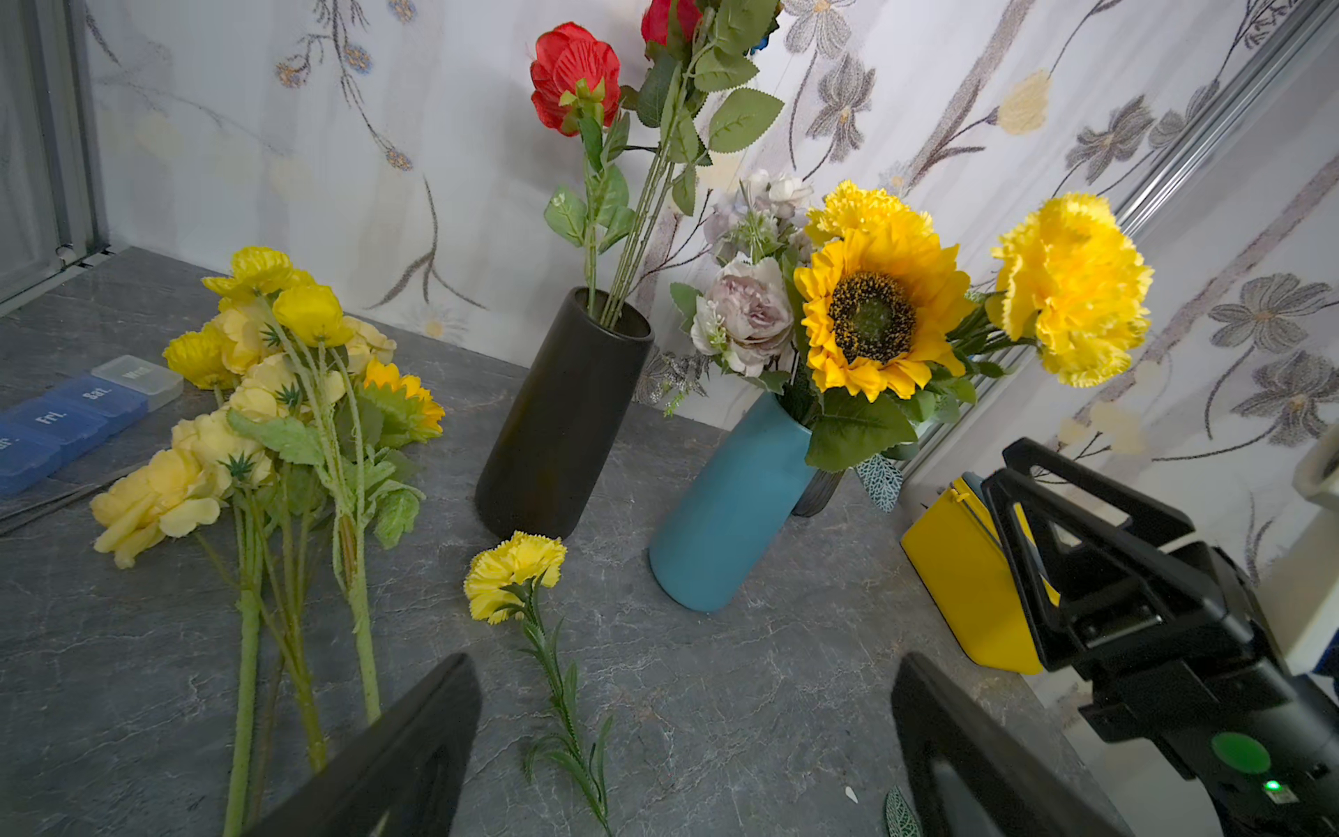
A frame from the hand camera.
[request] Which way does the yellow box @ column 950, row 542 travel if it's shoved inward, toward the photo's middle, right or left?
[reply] Left.
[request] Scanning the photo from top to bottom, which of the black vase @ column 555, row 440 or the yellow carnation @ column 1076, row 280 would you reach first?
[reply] The yellow carnation.
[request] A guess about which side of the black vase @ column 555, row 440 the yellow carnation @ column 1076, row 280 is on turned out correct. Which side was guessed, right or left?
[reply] Right.
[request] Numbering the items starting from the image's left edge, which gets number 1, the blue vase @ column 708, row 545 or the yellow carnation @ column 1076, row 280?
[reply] The blue vase.
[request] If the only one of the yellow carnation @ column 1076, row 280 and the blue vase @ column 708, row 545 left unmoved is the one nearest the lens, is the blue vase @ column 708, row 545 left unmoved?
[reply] No.
